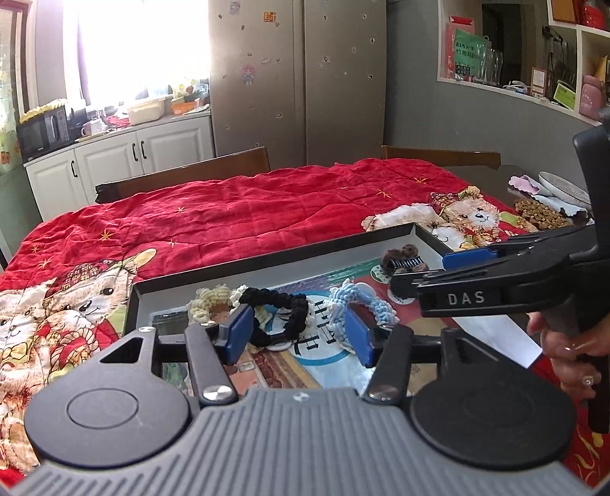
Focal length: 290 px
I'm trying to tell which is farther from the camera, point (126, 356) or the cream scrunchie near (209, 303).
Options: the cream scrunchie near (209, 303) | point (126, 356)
the cream scrunchie near (209, 303)
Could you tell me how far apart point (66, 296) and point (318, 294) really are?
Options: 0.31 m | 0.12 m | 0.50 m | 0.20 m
0.31 m
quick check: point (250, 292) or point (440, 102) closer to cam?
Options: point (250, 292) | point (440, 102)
point (250, 292)
